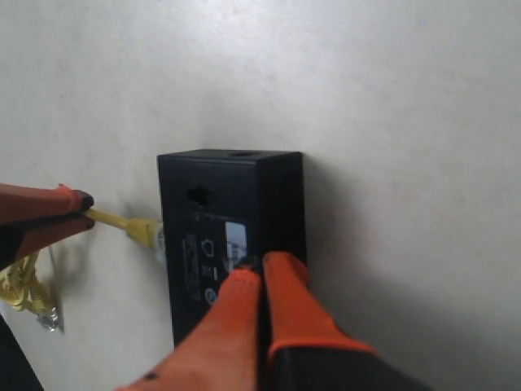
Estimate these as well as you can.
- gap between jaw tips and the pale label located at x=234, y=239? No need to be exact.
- Roughly 2 centimeters.
